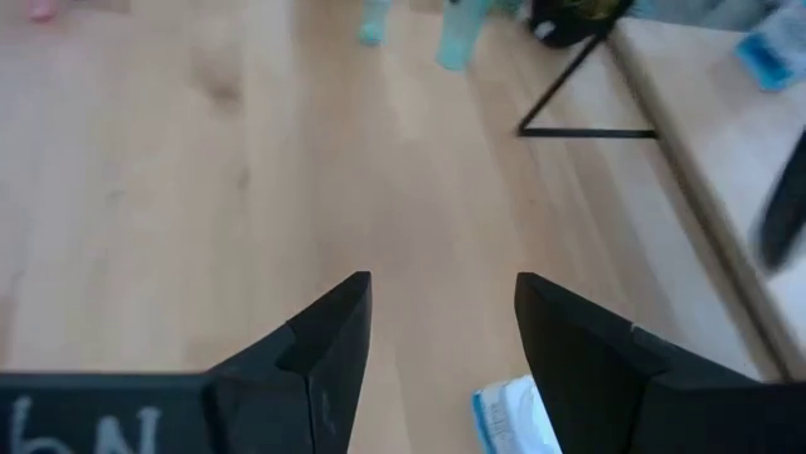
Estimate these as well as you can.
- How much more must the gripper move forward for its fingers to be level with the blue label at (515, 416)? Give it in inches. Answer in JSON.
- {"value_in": 3.5}
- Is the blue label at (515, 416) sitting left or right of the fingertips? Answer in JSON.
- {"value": "right"}
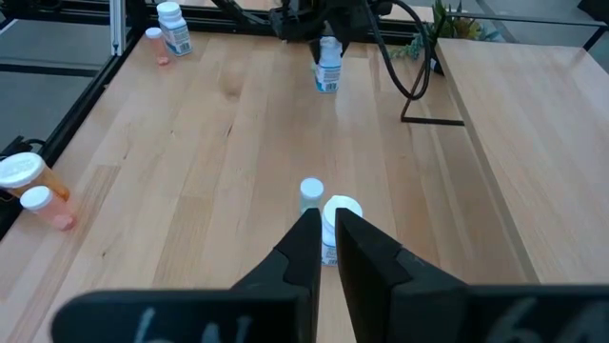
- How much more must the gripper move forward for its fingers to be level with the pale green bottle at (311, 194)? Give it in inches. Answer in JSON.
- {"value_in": 8.5}
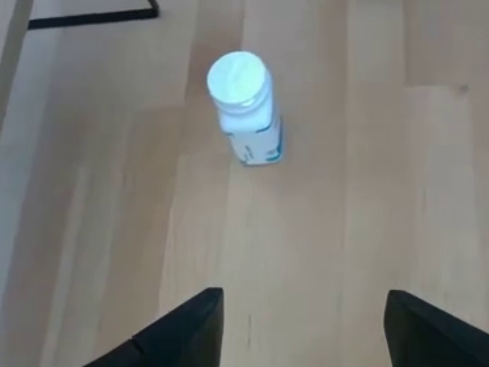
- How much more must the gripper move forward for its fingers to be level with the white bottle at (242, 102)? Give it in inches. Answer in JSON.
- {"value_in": 7.2}
